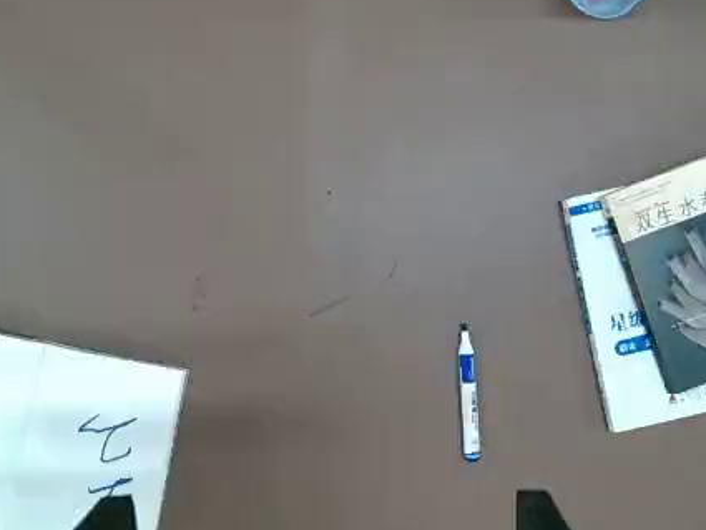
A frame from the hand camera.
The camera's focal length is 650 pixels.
Estimate how far from the lens the surface at (128, 348) is. Answer in a sentence.
Answer: The surface at (128, 348) lies at roughly 64 centimeters from the camera.
I want to know how far the surface at (273, 123) is from the camera. Answer in a sentence.
Answer: Relative to the camera, the surface at (273, 123) sits at a depth of 64 centimeters.
Estimate how far the surface at (530, 98) lies from the surface at (128, 348) in the physical scene. Answer in a sentence.
Answer: The vector from the surface at (128, 348) to the surface at (530, 98) has a length of 47 centimeters.
Depth reading at the surface at (618, 87)? Answer in a sentence.
Answer: The distance from the camera to the surface at (618, 87) is 64 centimeters.
In this picture, how far from the camera is the surface at (303, 248)? Answer in a sentence.
Answer: Along the camera's viewing axis, the surface at (303, 248) is 64 centimeters out.
Find the distance between the surface at (530, 98) and the camera. Answer in a sentence.
Answer: The z-distance from the camera to the surface at (530, 98) is 64 centimeters.
How far does the surface at (656, 62) lie from the point of view of this shot? Answer in a sentence.
Answer: The z-distance from the camera to the surface at (656, 62) is 64 centimeters.
Estimate how far from the lens the surface at (482, 372) is. Answer in a sentence.
Answer: Seen from the camera, the surface at (482, 372) lies at a depth of 64 centimeters.
